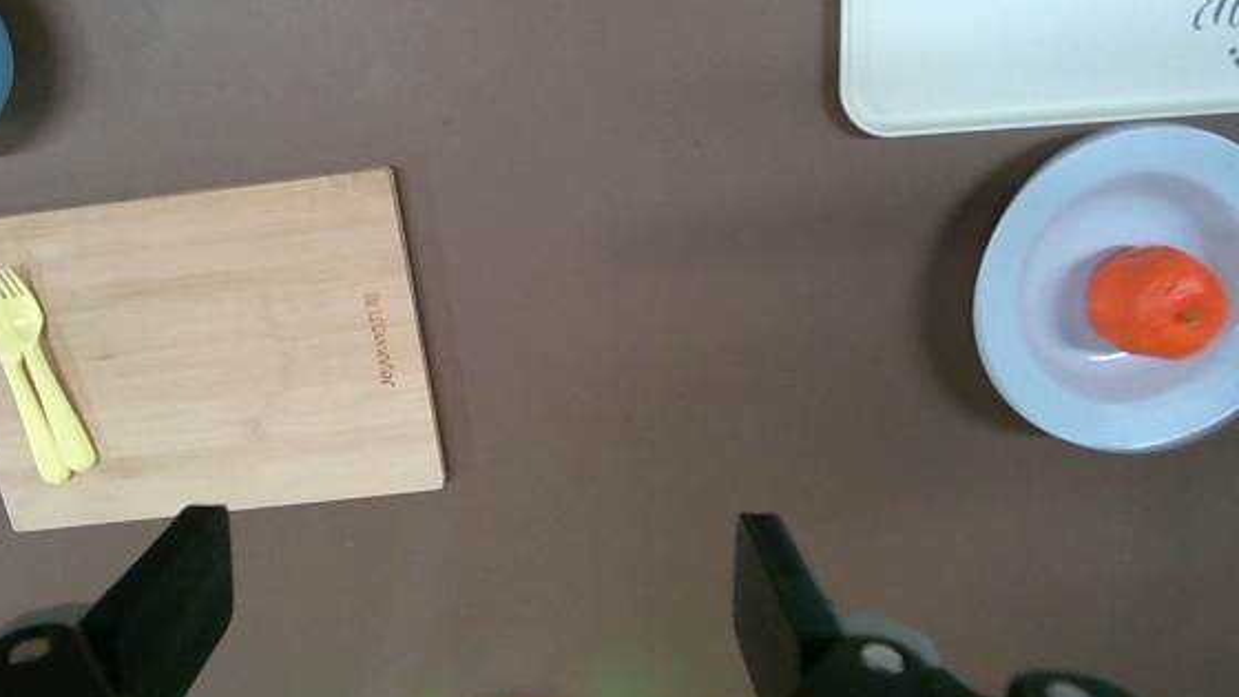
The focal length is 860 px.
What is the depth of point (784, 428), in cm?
62.5
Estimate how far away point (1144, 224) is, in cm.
57.9
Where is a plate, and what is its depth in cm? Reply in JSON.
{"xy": [1138, 184], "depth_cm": 56.5}
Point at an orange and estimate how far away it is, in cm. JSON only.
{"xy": [1158, 304], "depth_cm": 53.1}
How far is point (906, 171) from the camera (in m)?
0.578
